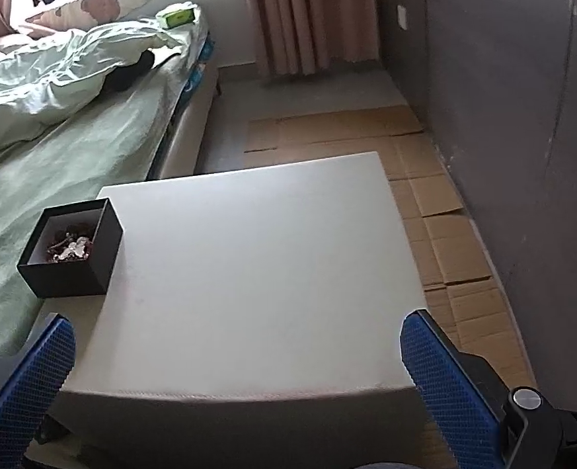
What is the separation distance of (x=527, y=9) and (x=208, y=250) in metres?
0.71

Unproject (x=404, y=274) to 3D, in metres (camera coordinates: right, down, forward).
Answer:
(0.123, 0.043, 0.419)

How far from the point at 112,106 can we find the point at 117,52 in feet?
0.64

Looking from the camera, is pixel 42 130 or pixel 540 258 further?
pixel 42 130

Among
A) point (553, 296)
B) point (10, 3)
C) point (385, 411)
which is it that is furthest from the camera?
point (10, 3)

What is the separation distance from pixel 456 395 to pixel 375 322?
303 millimetres

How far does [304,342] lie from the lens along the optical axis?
1.233 ft

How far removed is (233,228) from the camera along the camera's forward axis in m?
0.51

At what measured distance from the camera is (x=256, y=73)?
1.98 meters

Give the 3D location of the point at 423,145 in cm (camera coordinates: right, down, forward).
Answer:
(49.2, -30.9, 138.0)

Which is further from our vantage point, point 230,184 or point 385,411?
point 230,184

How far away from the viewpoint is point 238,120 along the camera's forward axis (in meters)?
1.69

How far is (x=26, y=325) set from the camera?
0.42 m

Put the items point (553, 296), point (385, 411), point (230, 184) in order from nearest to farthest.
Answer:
point (385, 411), point (230, 184), point (553, 296)

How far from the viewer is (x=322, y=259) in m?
0.45

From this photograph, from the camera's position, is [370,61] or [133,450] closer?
[133,450]

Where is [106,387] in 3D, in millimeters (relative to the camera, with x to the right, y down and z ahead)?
(-172, 154, 348)

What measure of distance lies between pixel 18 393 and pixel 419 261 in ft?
3.33

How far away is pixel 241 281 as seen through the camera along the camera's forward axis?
17.50 inches

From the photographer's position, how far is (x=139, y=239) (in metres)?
0.51

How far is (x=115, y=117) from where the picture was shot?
83.9 centimetres

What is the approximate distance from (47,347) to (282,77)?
207.0cm

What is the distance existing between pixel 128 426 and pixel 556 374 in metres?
0.75
